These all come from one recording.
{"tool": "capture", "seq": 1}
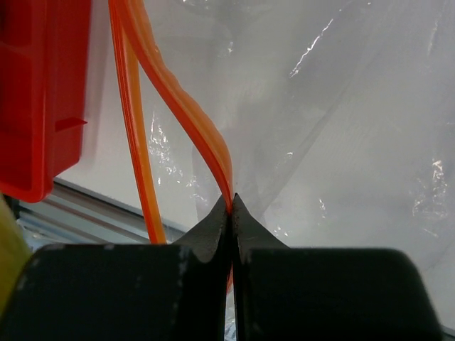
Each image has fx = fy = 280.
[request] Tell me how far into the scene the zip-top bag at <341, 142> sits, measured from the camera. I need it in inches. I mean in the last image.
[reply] 8.8 inches
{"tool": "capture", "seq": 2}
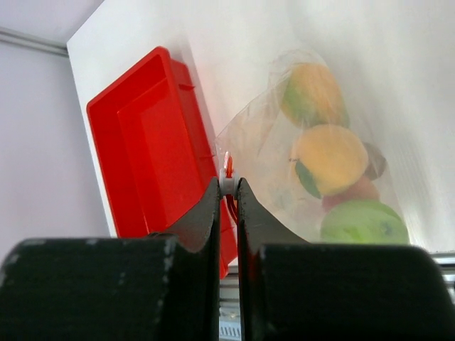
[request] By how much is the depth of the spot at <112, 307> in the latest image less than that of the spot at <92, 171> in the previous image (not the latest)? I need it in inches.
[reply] 10.2 inches
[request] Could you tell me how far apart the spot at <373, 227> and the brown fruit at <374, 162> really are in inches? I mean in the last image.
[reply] 3.7 inches
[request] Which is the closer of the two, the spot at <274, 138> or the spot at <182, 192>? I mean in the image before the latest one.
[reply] The spot at <274, 138>
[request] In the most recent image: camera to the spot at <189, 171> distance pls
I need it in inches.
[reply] 22.6 inches
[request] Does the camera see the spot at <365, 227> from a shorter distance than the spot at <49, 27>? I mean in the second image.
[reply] Yes
